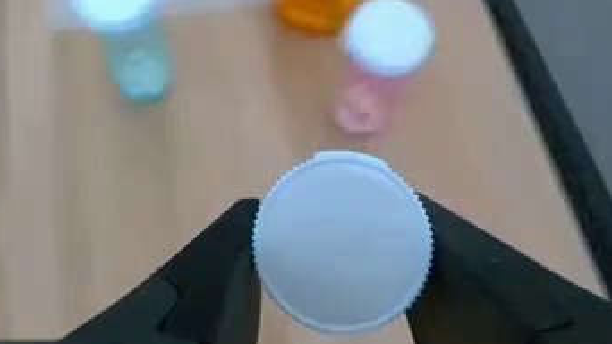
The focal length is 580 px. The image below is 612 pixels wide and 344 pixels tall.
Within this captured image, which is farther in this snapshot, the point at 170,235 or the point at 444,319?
the point at 170,235

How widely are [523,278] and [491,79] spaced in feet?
0.610

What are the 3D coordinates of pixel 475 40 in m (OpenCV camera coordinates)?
(0.073, -0.058, 0.254)

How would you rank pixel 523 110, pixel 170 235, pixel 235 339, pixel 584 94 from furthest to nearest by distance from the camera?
pixel 584 94 → pixel 523 110 → pixel 170 235 → pixel 235 339

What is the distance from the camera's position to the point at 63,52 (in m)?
0.235

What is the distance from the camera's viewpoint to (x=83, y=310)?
201 mm

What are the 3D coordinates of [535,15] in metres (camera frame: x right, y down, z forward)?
(0.576, -0.396, 1.467)

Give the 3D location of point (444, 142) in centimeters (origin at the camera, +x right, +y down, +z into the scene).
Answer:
(5.5, -1.2, 23.4)

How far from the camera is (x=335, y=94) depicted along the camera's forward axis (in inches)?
9.41

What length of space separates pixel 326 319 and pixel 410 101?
6.60 inches

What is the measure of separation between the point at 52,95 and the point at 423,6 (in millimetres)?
260

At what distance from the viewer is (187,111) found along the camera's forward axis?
0.758 ft

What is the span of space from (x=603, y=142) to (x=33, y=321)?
1323mm

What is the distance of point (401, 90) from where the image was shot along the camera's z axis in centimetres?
19.8

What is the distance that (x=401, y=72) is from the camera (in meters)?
0.182

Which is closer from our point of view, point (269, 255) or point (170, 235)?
point (269, 255)

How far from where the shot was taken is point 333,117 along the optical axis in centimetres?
23.3

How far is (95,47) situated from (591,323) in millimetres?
220

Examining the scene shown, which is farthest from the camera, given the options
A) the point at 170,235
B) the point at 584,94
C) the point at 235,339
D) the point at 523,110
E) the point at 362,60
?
the point at 584,94

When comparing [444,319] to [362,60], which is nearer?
[444,319]

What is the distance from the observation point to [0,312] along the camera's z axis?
33.4 centimetres

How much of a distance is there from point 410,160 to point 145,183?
0.336ft

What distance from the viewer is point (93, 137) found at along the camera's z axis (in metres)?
0.223
